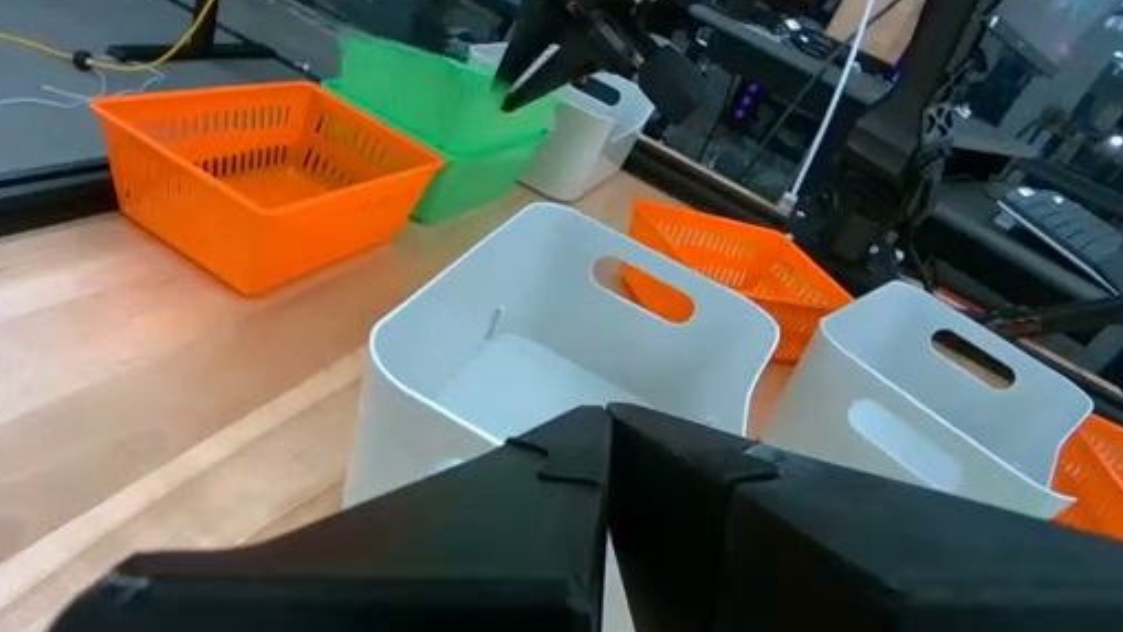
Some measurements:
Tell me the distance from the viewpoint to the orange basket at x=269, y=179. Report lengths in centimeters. Depth: 46.1 cm.
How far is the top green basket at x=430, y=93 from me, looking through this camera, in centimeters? Maybe 46.6 cm.
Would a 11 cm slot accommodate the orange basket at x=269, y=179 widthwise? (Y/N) N
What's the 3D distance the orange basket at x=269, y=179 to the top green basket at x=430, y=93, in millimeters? roughly 118 mm
